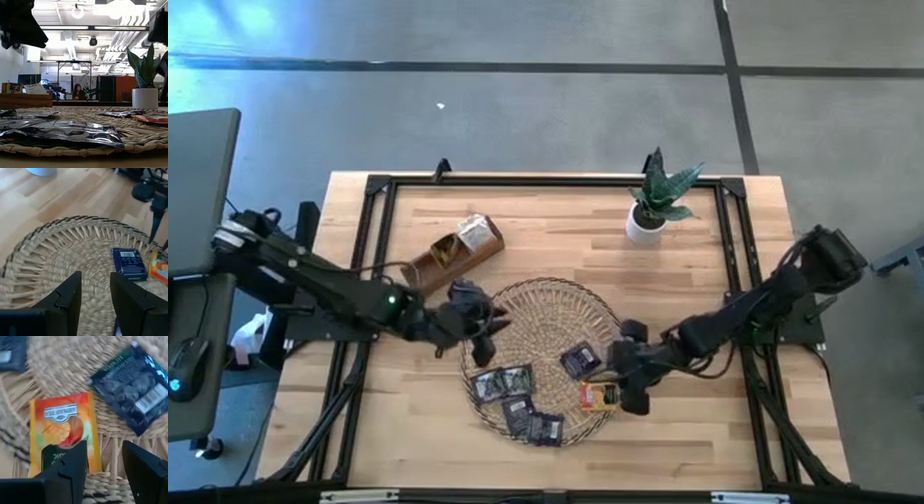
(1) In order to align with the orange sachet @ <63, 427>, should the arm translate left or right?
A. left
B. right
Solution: A
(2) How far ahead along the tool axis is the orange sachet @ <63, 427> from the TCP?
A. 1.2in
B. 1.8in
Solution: A
